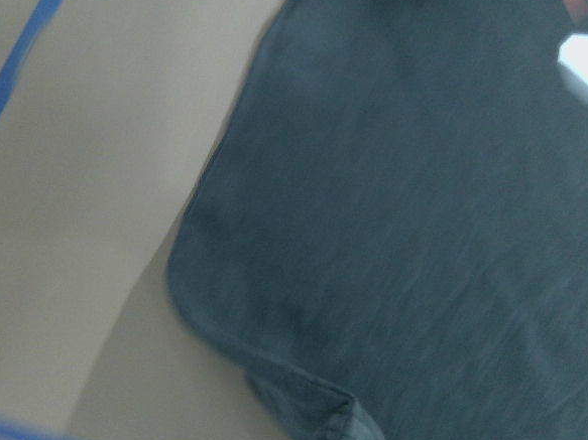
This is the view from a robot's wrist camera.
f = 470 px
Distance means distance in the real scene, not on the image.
distance the point at (153,412) to the point at (193,134): 16 cm
the point at (167,240) → the point at (66,38) length: 12 cm
Distance (the point at (112,22), the point at (499,121)): 28 cm
